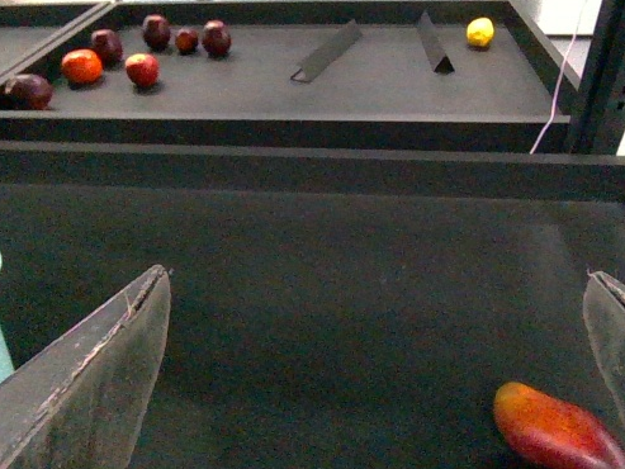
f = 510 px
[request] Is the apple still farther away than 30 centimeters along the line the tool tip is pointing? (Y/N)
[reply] N
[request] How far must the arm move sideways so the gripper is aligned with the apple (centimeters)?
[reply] 18.3 right
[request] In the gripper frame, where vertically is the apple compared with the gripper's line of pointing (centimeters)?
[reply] 34.4 down
